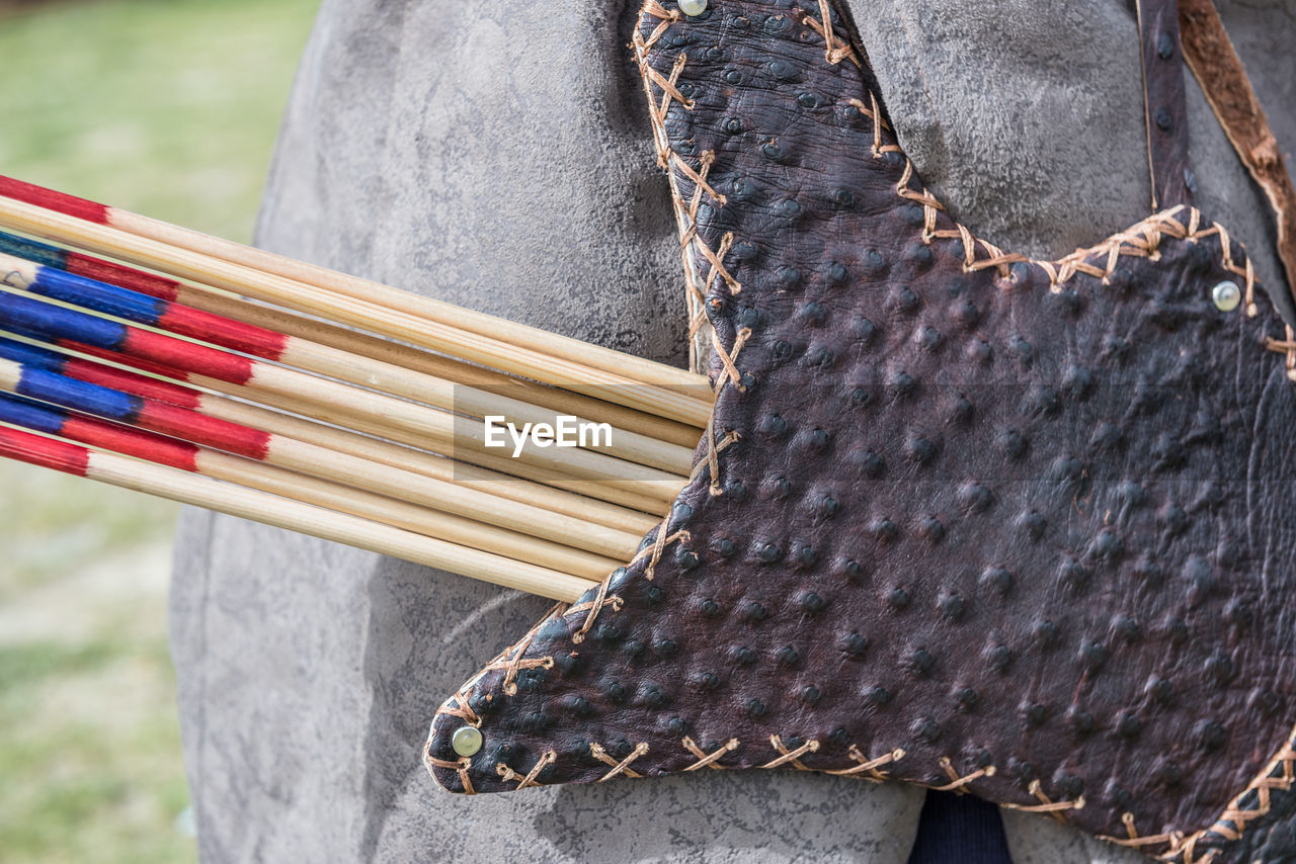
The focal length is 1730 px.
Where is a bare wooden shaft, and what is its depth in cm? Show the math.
Position in the image: (402, 304)
Opposite edges: (111, 221), (693, 381)
Apparent size = sqrt((693 - 111)^2 + (381 - 221)^2) = 604 px
Actual size ≈ 17.0 cm
Distance from the camera = focal length * actual size / apparent size = 1730 * 17.0 / 604 = 48.7 cm
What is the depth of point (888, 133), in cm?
50.6
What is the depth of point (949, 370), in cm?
49.8
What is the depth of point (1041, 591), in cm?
50.1
